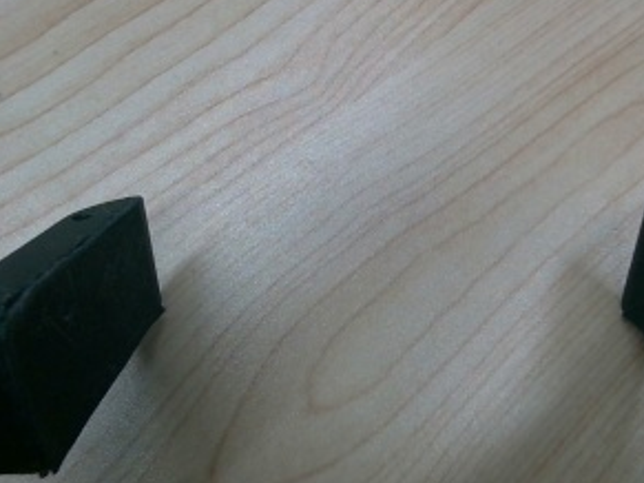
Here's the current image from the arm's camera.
depth to the point at (173, 351): 0.095 meters.
measured depth of the point at (310, 235): 0.101 meters.
the point at (158, 142) camera distance: 0.112 meters.
distance camera to the point at (375, 324): 0.094 meters.
Euclidean distance the point at (375, 324) to the point at (310, 235): 0.023 meters.
